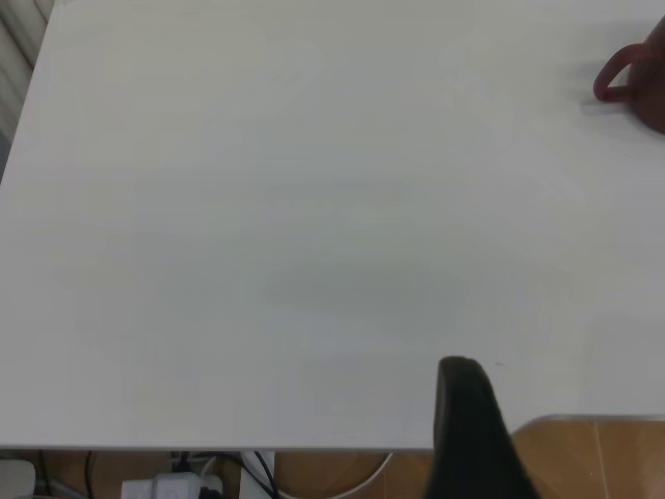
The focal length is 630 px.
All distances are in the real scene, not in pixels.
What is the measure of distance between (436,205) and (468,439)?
1.452ft

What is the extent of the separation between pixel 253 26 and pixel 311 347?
0.326m

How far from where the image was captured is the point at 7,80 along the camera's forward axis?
60.1 centimetres

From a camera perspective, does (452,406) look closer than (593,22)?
Yes

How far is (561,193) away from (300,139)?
0.738 ft

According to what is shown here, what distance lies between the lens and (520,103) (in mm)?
567

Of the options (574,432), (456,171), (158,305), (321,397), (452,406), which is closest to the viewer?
(452,406)

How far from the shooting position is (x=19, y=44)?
0.623m

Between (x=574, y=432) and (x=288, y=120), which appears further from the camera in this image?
(x=574, y=432)

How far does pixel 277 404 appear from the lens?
0.461 meters

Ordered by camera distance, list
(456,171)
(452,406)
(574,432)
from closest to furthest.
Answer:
(452,406) → (456,171) → (574,432)

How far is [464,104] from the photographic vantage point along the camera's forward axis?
1.865 ft

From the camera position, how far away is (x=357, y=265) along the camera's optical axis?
50.6 centimetres

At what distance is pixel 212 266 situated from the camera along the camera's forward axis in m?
0.509

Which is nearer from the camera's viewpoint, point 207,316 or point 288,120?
point 207,316

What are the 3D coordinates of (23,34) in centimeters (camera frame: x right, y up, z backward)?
(-30.6, 21.6, -62.2)

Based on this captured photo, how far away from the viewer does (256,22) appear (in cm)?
61.7

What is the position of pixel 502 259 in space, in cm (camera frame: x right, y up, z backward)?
(12.9, -0.2, -50.4)

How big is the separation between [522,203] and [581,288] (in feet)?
0.275

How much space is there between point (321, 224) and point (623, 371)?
9.97 inches

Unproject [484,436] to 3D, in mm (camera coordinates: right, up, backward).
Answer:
(21, -27, -95)

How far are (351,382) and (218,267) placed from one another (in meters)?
0.141

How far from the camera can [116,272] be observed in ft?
1.670
